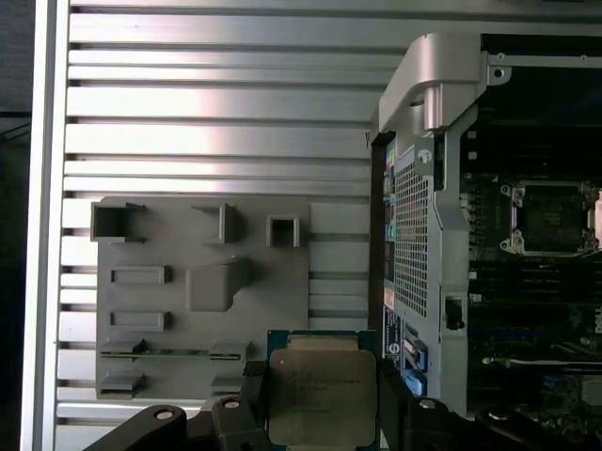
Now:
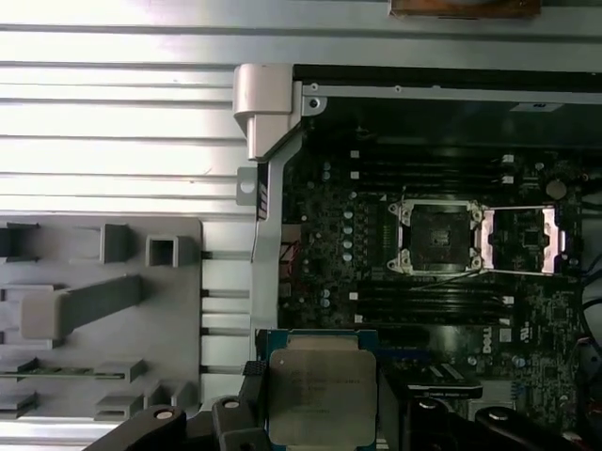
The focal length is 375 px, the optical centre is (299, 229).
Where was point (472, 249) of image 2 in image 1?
[584, 230]
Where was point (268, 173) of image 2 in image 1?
[445, 143]
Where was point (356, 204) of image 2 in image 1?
[469, 185]
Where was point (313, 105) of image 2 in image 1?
[498, 75]
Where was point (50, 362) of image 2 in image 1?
[157, 344]
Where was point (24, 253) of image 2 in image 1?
[129, 234]
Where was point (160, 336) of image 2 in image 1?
[269, 318]
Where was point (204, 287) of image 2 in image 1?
[312, 268]
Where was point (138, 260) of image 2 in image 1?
[247, 242]
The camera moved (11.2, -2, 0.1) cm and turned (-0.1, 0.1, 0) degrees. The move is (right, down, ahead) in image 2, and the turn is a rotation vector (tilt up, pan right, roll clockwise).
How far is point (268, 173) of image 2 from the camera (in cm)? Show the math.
In image 1: (445, 143)
Lens distortion: small
Without the rotation = (445, 143) rotated by (0.1, -0.1, 0) degrees = (444, 142)
Parallax in x = 444 − 268 = 176 px
Pixels from centre = 444 − 299 = 145 px
Depth = (focal length × move right − pixels from centre × move ahead) / parallax = (375 × 11.2 − 145 × 0.1) / 176 = (4200 − 14.5) / 176 = 4185.5 / 176 = 23.8 cm
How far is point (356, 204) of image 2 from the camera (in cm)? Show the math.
In image 1: (469, 185)
Lens distortion: small
Without the rotation = (469, 185) rotated by (0.1, -0.1, 0) degrees = (468, 184)
Parallax in x = 468 − 356 = 112 px
Pixels from centre = 468 − 299 = 169 px
Depth = (focal length × move right − pixels from centre × move ahead) / parallax = (375 × 11.2 − 169 × 0.1) / 112 = (4200 − 16.9) / 112 = 4183.1 / 112 = 37.3 cm
